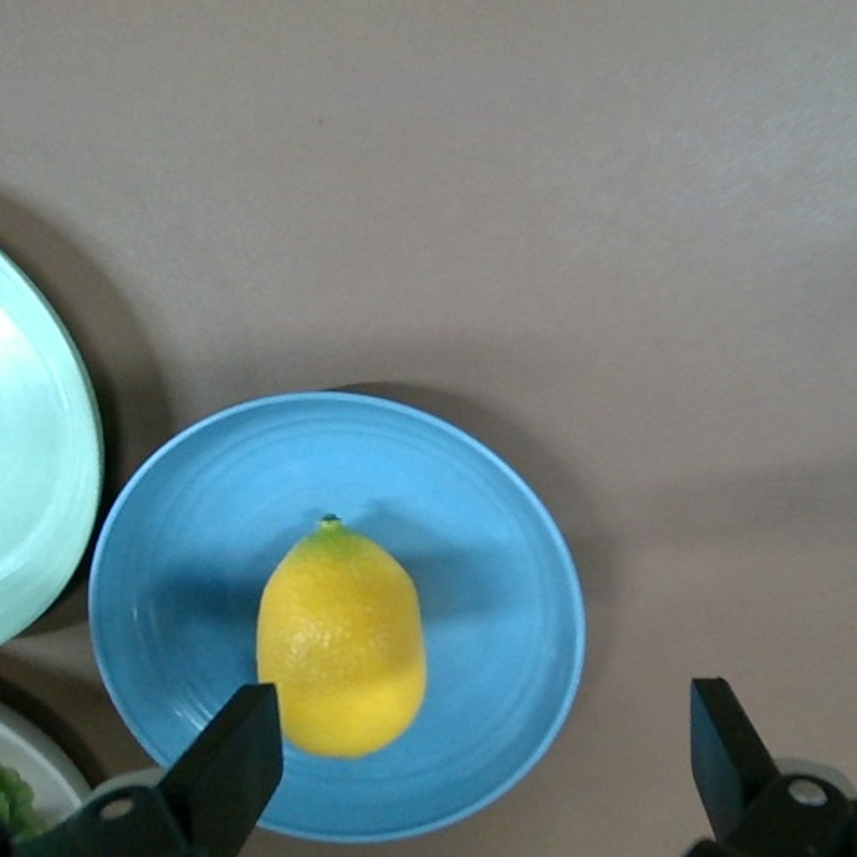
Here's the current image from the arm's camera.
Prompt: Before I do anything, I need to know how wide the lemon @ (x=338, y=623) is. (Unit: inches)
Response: I'd put it at 2.3 inches.

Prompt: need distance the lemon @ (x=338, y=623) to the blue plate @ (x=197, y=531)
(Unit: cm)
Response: They're about 8.2 centimeters apart.

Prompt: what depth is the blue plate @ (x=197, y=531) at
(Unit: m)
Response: 0.279 meters.

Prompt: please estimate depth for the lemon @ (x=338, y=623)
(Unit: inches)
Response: Roughly 9.5 inches from the viewpoint.

